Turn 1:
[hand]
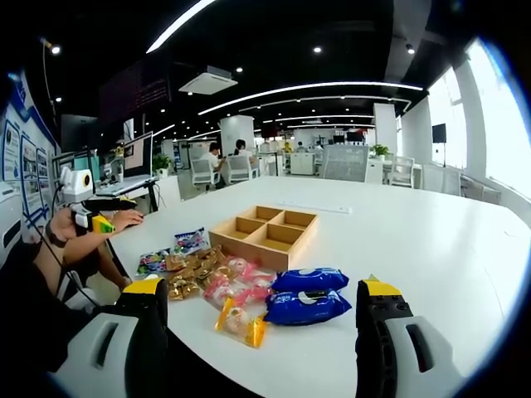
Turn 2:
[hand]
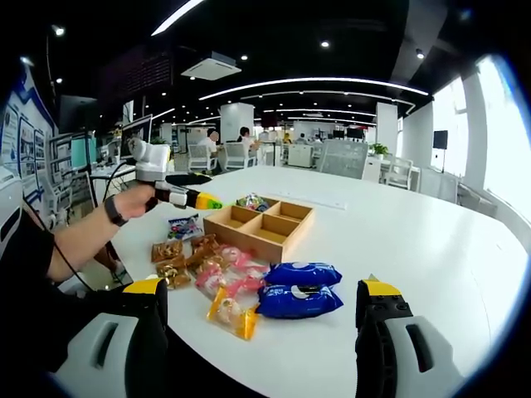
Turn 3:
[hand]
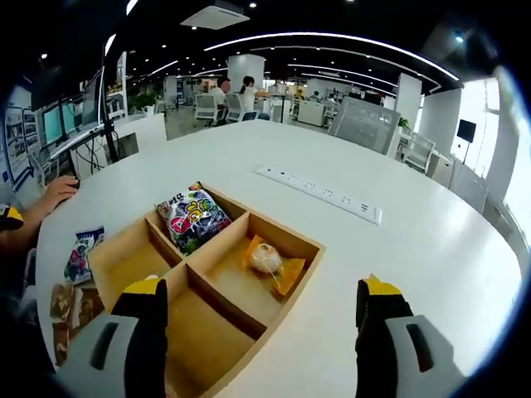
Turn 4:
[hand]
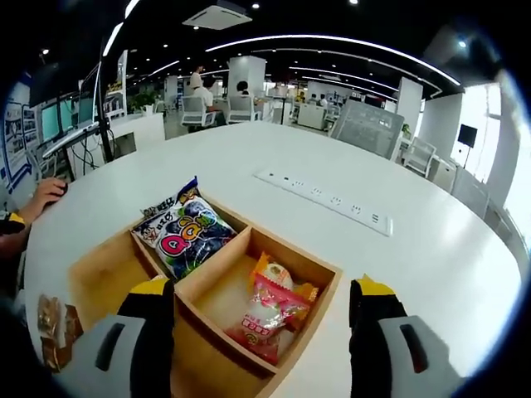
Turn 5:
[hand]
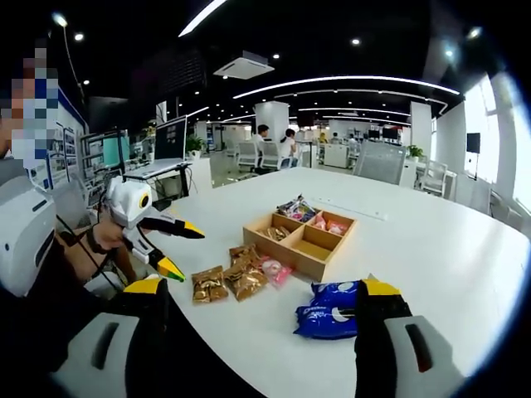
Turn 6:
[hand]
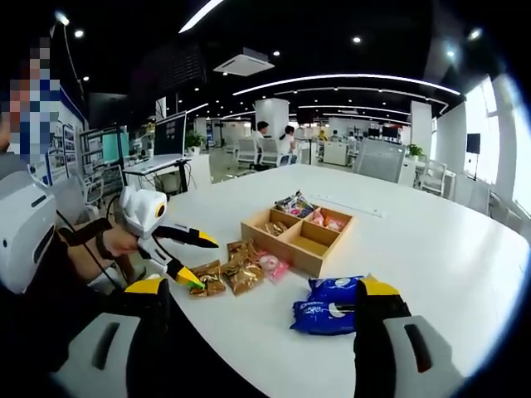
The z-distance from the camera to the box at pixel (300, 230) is 40.5cm.
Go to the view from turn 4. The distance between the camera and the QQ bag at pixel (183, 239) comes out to 15.4cm.
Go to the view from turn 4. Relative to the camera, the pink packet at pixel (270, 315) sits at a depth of 11.0cm.
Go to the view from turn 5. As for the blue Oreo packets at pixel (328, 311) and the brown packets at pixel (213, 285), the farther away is the brown packets.
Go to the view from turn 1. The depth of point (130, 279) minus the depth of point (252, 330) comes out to 9.7cm.
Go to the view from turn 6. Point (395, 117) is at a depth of 433.7cm.
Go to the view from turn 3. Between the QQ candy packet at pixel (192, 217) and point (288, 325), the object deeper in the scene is the QQ candy packet at pixel (192, 217).
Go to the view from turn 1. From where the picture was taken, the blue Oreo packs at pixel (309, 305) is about 18.5cm away.
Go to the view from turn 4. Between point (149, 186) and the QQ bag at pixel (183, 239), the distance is 22.7cm.
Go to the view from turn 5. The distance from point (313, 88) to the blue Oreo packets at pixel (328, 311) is 577.6cm.
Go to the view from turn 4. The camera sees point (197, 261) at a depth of 15.0cm.
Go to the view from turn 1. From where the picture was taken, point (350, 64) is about 235.4cm away.
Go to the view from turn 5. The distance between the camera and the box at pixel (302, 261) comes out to 29.7cm.
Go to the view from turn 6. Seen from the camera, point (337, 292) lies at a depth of 20.9cm.
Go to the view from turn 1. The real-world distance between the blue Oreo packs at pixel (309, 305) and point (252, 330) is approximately 7.7cm.
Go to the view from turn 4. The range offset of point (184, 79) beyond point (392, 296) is 413.0cm.
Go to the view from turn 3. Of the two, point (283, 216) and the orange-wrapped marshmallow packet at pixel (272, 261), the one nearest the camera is the orange-wrapped marshmallow packet at pixel (272, 261).
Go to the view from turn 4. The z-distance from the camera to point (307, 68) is 428.4cm.
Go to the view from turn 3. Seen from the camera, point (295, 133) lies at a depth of 75.1cm.
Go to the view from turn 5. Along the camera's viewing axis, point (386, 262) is 30.0cm out.
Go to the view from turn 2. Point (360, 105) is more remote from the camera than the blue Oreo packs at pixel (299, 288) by 450.8cm.
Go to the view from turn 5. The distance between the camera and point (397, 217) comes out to 48.2cm.
